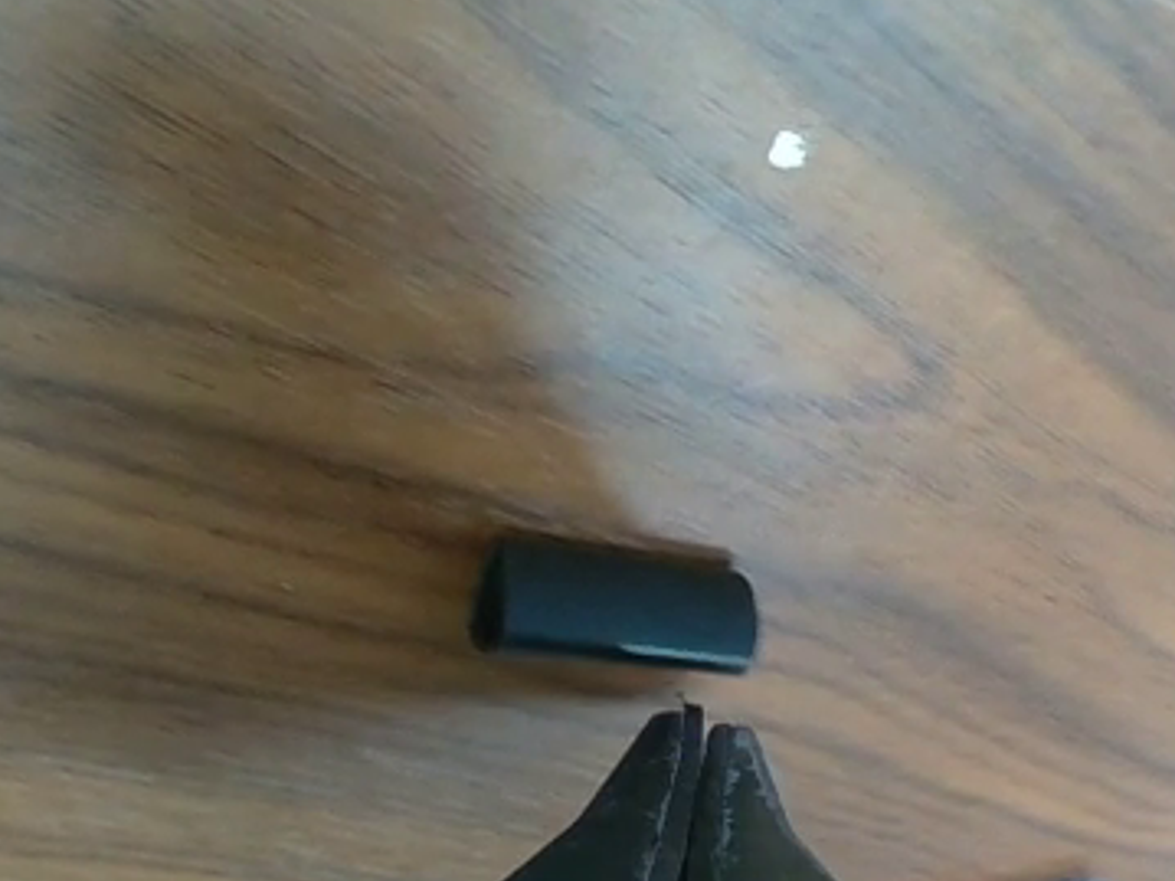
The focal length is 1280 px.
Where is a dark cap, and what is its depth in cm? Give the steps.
Pixel: (616, 604)
Endpoints: (478, 589), (758, 616)
Apparent size = √((758 − 478)² + (616 − 589)²) = 281 px
Real size ≈ 3.2 cm
Distance from the camera = focal length × real size ÷ apparent size = 1280 × 3.2 ÷ 281 = 14.6 cm
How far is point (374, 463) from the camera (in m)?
0.13
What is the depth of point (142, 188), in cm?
10.5
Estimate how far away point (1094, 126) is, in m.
0.13
